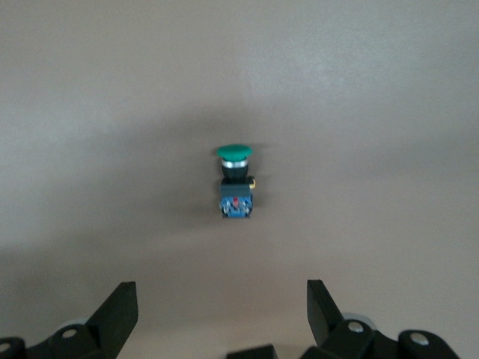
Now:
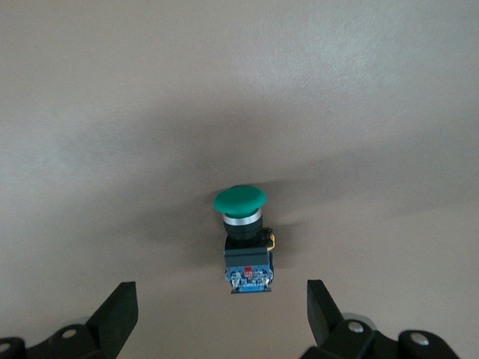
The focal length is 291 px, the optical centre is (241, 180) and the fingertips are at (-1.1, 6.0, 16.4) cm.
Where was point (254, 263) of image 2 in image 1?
[240, 195]
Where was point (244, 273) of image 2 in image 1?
[232, 202]
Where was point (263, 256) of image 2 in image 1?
[247, 191]
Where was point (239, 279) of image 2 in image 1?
[228, 207]
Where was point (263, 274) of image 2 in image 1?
[245, 204]
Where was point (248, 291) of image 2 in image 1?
[234, 216]
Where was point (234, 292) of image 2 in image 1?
[224, 216]
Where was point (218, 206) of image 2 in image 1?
[219, 151]
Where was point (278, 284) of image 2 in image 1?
[254, 219]
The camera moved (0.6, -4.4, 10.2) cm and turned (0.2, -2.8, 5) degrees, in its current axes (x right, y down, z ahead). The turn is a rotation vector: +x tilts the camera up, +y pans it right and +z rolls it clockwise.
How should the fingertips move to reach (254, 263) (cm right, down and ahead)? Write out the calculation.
In image 1: (240, 195)
Lens distortion: small
Corrected for the turn = (240, 195) rotated by (-0.2, 2.8, -5) degrees = (256, 195)
Parallax in y = 195 - 263 = -68 px
Pixels from centre = 195 - 180 = 15 px
Depth = (focal length * move down - pixels from centre * move ahead) / parallax = (291 * (-4.4) - 15 * 10.2) / (-68) = (-1280.4 - 153) / (-68) = -1433.4 / (-68) = 21.1 cm
Right of the camera = (x - centre x) * depth / focal length = (254 - 241) * 21.1 / 291 = 0.9 cm
Down from the camera = (y - centre y) * depth / focal length = (263 - 180) * 21.1 / 291 = 6.0 cm
Offset = (right, down, depth) - fingertips = (0.9, 6.0, 21.1) - (-1.1, 6.0, 16.4) = (2.0, 0.0, 4.7) cm
Would the fingertips close on that exact spot? no
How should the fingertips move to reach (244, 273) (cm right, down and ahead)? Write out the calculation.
In image 1: (232, 202)
Lens distortion: small
Corrected for the turn = (232, 202) rotated by (-0.2, 2.8, -5) degrees = (248, 203)
Parallax in y = 203 - 273 = -70 px
Pixels from centre = 203 - 180 = 23 px
Depth = (focal length * move down - pixels from centre * move ahead) / parallax = (291 * (-4.4) - 23 * 10.2) / (-70) = (-1280.4 - 234.6) / (-70) = -1515 / (-70) = 21.6 cm
Right of the camera = (x - centre x) * depth / focal length = (244 - 241) * 21.6 / 291 = 0.2 cm
Down from the camera = (y - centre y) * depth / focal length = (273 - 180) * 21.6 / 291 = 6.9 cm
Offset = (right, down, depth) - fingertips = (0.2, 6.9, 21.6) - (-1.1, 6.0, 16.4) = (1.3, 0.9, 5.2) cm
Would the fingertips close on that exact spot? no
